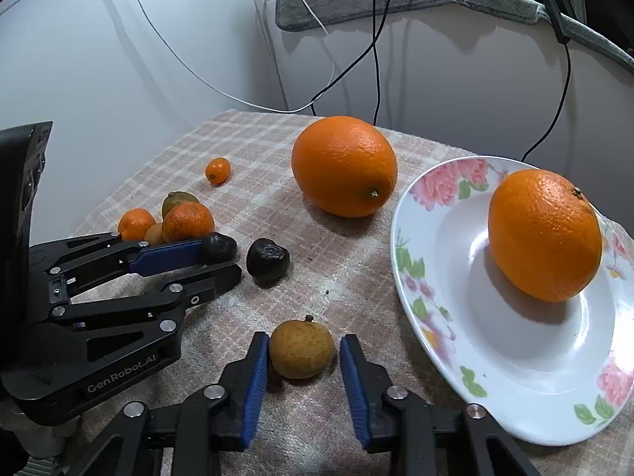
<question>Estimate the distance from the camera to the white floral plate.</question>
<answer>10.7 cm</answer>
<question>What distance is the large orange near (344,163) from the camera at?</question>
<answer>13.7 cm</answer>
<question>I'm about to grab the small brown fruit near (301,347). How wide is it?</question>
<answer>2.8 cm</answer>
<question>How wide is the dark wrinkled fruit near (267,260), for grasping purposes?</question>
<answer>2.5 cm</answer>
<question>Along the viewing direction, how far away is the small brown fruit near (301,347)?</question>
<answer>10.7 cm</answer>
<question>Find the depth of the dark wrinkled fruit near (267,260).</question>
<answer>14.8 cm</answer>
